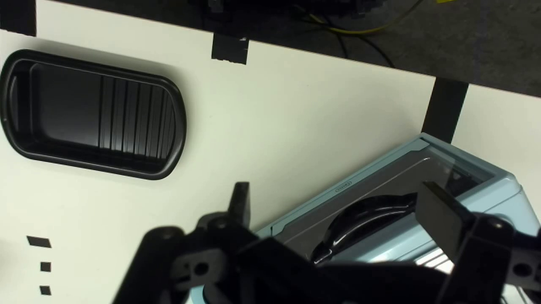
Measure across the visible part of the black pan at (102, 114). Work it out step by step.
Real span ≈ 15.3 cm
Edges: (80, 167), (101, 64)
Span in the image = √((101 − 80)² + (167 − 64)²) = 105 px
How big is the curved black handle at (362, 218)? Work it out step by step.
Real span ≈ 10.1 cm
Edges: (319, 243), (407, 194)
Span in the image = √((407 − 319)² + (243 − 194)²) = 101 px
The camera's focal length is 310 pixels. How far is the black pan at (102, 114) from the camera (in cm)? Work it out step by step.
Distance from the camera = focal length × real span ÷ span in the image = 310 × 15.3 ÷ 105 = 45.2 cm
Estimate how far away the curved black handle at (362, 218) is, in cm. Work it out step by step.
Distance from the camera = focal length × real span ÷ span in the image = 310 × 10.1 ÷ 101 = 31.0 cm
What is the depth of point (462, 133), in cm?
47.2
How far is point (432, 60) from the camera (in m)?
1.20
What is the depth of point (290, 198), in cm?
50.0
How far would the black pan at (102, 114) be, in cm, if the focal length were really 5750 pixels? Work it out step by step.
Distance from the camera = focal length × real span ÷ span in the image = 5750 × 15.3 ÷ 105 = 837.9 cm
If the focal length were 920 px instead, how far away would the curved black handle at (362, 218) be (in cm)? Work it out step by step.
Distance from the camera = focal length × real span ÷ span in the image = 920 × 10.1 ÷ 101 = 92.0 cm
